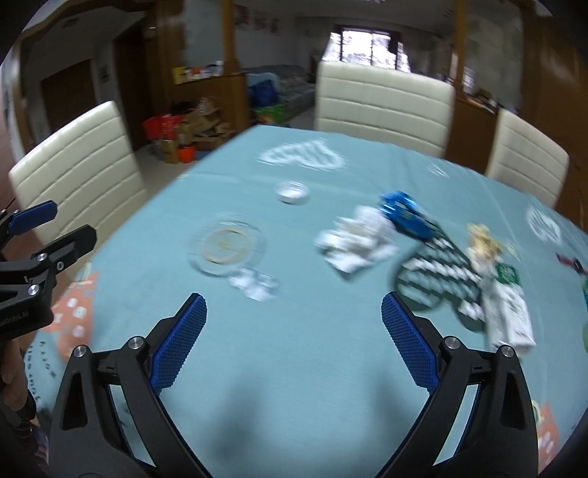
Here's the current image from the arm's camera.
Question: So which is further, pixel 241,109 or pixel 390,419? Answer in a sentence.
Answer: It's pixel 241,109.

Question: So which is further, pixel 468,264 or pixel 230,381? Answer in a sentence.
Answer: It's pixel 468,264.

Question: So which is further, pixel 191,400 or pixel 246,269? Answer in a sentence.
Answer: It's pixel 246,269.

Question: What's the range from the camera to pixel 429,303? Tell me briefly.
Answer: 0.19 meters.

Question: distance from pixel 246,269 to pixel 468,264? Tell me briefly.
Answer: Just about 0.27 meters.

